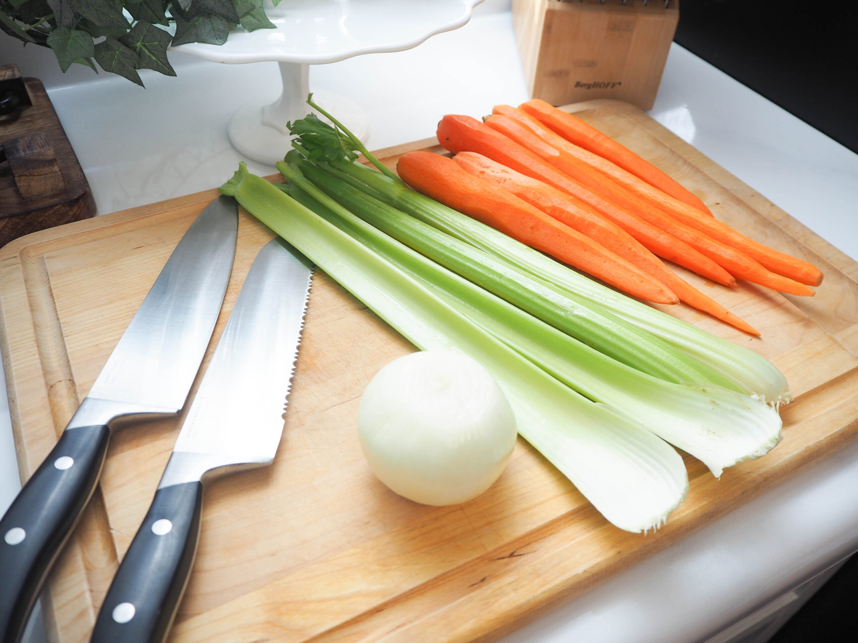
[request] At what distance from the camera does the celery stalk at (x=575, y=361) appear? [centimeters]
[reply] Roughly 46.1 cm from the viewpoint.
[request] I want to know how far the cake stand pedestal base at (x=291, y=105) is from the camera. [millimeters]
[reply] 617 mm or so.
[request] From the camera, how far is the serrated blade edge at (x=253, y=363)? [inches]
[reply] Close to 17.9 in.
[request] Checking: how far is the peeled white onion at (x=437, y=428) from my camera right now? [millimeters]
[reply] It's about 379 mm away.
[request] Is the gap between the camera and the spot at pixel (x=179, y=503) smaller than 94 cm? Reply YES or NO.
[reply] YES
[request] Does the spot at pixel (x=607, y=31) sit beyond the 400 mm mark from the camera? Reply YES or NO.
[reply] YES
